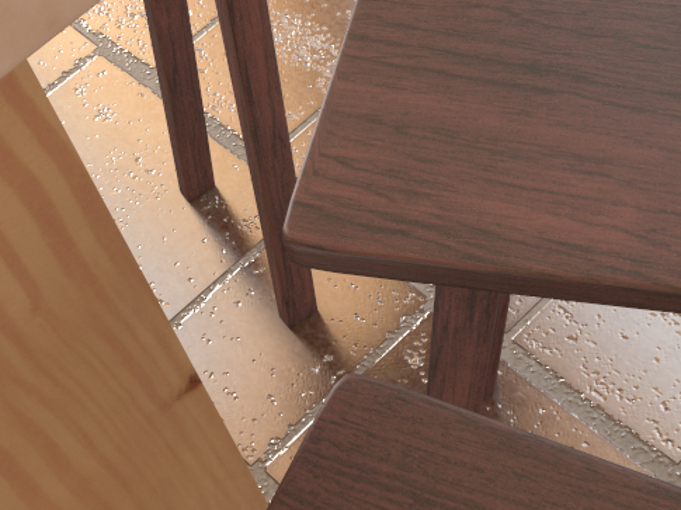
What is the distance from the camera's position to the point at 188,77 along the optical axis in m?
1.79

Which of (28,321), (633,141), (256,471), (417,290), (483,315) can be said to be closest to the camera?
(633,141)

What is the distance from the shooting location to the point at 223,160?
6.69 feet

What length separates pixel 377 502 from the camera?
29.4 inches

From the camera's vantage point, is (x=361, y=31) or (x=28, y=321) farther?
(x=28, y=321)

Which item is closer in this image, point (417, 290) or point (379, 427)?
point (379, 427)

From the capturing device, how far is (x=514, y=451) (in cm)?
75

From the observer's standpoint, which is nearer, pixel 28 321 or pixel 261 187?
pixel 28 321

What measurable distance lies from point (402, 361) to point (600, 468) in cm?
104

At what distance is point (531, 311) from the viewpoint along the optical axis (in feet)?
5.87

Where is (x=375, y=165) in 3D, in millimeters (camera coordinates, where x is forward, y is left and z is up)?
(889, -25, 63)

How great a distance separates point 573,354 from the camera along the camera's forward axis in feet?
5.71

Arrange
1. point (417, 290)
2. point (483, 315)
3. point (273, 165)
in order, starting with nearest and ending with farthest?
point (483, 315) < point (273, 165) < point (417, 290)

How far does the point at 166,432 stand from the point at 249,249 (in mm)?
601

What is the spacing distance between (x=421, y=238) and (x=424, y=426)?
14 centimetres

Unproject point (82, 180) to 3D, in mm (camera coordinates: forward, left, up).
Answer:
(1056, 219, 63)

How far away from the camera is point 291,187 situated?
1.65 meters

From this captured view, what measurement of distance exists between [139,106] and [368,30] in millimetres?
1232

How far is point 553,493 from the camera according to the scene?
0.73 metres

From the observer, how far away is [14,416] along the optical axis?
3.82 feet

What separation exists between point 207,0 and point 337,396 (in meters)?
1.58

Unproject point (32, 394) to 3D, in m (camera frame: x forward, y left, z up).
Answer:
(1.17, 0.29, -0.13)

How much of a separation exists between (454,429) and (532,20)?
13.4 inches
